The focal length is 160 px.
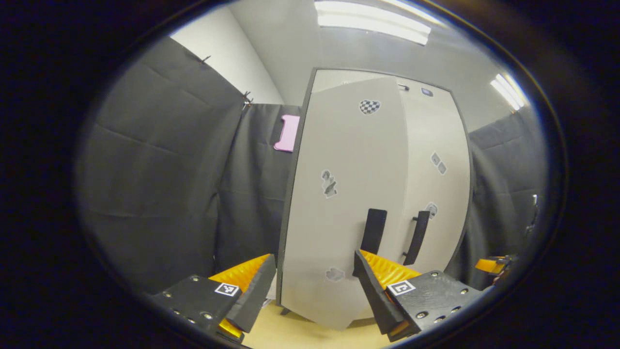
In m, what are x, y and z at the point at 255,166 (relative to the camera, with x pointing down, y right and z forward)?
(-0.082, -0.416, 1.128)

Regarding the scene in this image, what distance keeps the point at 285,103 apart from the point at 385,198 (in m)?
3.662

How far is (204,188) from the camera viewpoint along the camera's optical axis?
0.898 meters

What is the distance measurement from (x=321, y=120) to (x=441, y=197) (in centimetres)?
40.2

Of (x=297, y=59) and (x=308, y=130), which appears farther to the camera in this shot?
(x=297, y=59)

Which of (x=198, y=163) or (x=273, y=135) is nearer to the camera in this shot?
(x=198, y=163)

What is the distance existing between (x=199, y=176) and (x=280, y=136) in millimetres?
717

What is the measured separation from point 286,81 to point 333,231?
10.226ft

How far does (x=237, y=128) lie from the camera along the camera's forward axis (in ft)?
3.930

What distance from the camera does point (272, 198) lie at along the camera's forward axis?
3.539 ft

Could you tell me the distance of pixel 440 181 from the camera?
0.978ft

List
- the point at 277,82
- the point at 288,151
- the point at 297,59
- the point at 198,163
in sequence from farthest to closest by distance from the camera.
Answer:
1. the point at 277,82
2. the point at 297,59
3. the point at 288,151
4. the point at 198,163

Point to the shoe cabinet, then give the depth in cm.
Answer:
[382, 203], 27.6 cm

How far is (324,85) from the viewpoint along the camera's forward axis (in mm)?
453

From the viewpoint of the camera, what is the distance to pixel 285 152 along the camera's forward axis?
46.20 inches

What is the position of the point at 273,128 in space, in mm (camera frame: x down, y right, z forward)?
(-454, -307, 1217)

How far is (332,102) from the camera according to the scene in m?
0.385

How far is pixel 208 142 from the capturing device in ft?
3.042
